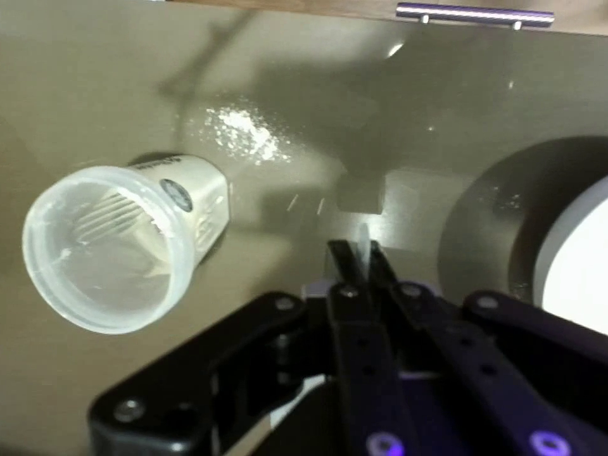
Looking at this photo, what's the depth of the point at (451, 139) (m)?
0.324 metres.

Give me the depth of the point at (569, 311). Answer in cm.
28.8 centimetres.

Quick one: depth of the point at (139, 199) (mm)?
232 millimetres.

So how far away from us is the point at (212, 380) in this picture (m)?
0.093 metres.

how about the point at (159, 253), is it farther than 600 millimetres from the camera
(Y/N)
N.

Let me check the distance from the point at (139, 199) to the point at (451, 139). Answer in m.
0.211 metres.

